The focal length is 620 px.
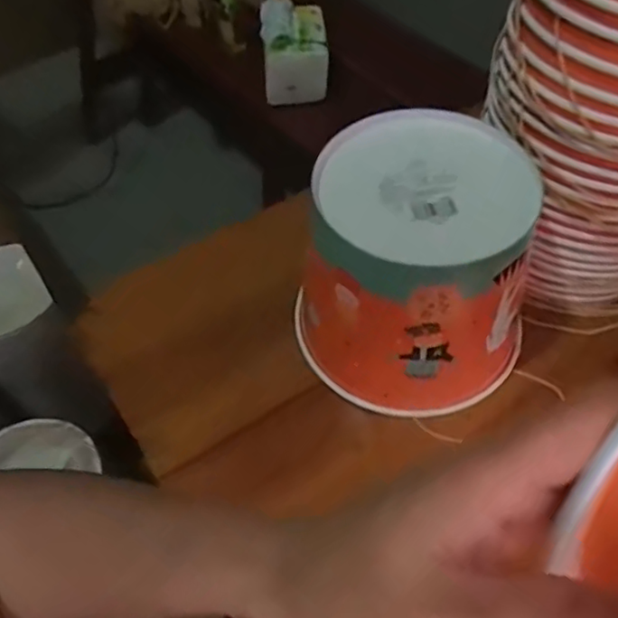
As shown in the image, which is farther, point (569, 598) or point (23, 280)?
point (23, 280)

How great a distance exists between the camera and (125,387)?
0.442m

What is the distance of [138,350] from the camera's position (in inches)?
17.83

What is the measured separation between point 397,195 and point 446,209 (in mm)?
30

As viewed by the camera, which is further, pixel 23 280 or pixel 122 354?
pixel 23 280

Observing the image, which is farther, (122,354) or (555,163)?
(122,354)

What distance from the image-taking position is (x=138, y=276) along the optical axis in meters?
0.505

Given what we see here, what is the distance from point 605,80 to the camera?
0.343 metres

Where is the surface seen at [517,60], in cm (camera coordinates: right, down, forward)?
(12.7, -15.1, 37.8)

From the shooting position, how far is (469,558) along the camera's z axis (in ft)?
0.530

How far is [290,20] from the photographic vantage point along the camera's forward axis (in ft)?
2.974

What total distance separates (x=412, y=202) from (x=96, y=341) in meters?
0.255

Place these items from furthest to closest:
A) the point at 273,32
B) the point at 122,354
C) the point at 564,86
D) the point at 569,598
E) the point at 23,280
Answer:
1. the point at 273,32
2. the point at 23,280
3. the point at 122,354
4. the point at 564,86
5. the point at 569,598

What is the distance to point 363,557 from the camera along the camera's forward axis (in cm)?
17.3

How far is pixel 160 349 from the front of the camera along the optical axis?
1.480 feet

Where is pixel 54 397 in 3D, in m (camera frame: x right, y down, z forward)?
(-0.396, 0.139, 0.967)

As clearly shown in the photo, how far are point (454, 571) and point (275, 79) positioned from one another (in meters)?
0.850

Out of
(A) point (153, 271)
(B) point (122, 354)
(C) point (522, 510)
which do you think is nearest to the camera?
(C) point (522, 510)

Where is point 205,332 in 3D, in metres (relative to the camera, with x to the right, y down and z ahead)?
(-0.076, 0.017, 0.457)

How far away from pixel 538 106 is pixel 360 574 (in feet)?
1.003

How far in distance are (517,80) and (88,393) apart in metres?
0.813

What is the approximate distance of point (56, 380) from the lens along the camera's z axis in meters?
0.943

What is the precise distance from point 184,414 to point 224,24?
796 millimetres
